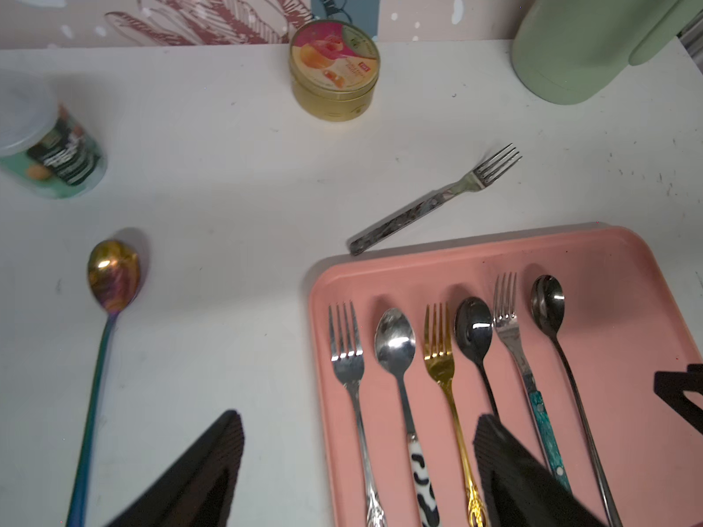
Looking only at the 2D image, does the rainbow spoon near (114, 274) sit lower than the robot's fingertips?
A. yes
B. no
B.

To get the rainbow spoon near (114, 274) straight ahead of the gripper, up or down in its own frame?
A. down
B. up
A.

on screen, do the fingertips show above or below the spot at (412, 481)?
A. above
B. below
A.

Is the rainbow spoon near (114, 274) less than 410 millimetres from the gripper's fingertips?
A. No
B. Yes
B.

